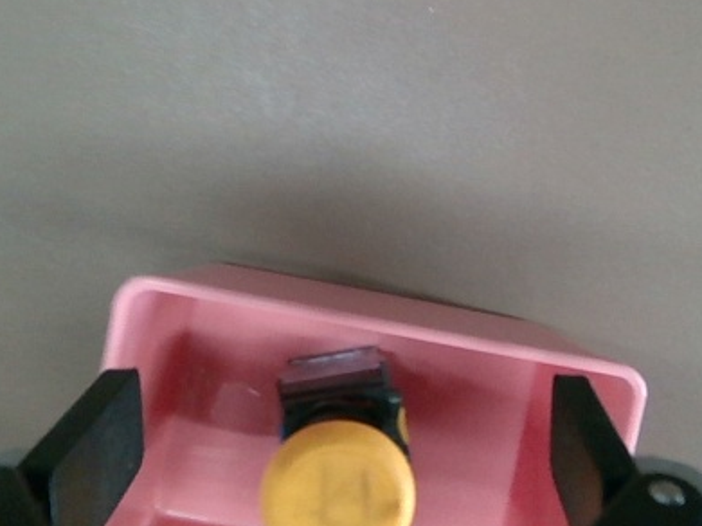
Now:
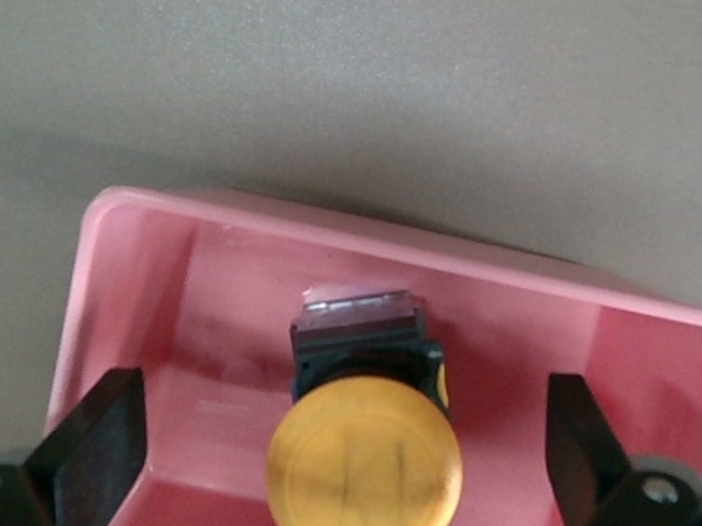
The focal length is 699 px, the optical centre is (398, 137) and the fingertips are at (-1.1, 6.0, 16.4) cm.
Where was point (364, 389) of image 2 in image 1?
[337, 430]
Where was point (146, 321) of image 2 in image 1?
[159, 380]
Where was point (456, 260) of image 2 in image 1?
[415, 327]
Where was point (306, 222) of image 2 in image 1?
[293, 299]
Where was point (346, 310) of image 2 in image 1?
[323, 364]
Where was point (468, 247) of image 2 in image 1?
[426, 312]
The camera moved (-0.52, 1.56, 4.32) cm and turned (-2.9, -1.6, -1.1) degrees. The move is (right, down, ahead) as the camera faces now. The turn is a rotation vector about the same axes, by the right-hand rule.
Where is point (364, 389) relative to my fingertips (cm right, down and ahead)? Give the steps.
In image 1: (337, 430)
Lens distortion: small
Without the rotation = (337, 430) rotated by (2.9, 1.6, 1.1) degrees = (352, 388)
Disparity in x = 352 − 364 = -12 px
Pixels from centre = 352 − 398 = -46 px
Depth = (focal length × move right − pixels from centre × move ahead) / disparity = (699 × (-0.52) − (-46) × 4.32) / (-12) = (-363.48 − (-198.72)) / (-12) = -164.76 / (-12) = 13.7 cm
Right of the camera = (x − centre x) × depth / focal length = (364 − 398) × 13.7 / 699 = -0.7 cm
Down from the camera = (y − centre y) × depth / focal length = (389 − 137) × 13.7 / 699 = 4.9 cm
Offset = (right, down, depth) − fingertips = (-0.7, 4.9, 13.7) − (-1.1, 6.0, 16.4) = (0.4, -1.1, -2.7) cm
If I closed now, would that point be between the fingertips? maybe
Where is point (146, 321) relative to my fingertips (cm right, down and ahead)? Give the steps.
In image 1: (159, 380)
Lens distortion: small
Without the rotation = (159, 380) rotated by (2.9, 1.6, 1.1) degrees = (180, 335)
Disparity in x = 180 − 146 = 34 px
Pixels from centre = 180 − 398 = -218 px
Depth = (focal length × move right − pixels from centre × move ahead) / disparity = (699 × (-0.52) − (-218) × 4.32) / 34 = (-363.48 − (-941.76)) / 34 = 578.28 / 34 = 17.0 cm
Right of the camera = (x − centre x) × depth / focal length = (146 − 398) × 17.0 / 699 = -6.1 cm
Down from the camera = (y − centre y) × depth / focal length = (321 − 137) × 17.0 / 699 = 4.5 cm
Offset = (right, down, depth) − fingertips = (-6.1, 4.5, 17.0) − (-1.1, 6.0, 16.4) = (-5.0, -1.5, 0.6) cm
If I closed now, would that point be between the fingertips? no
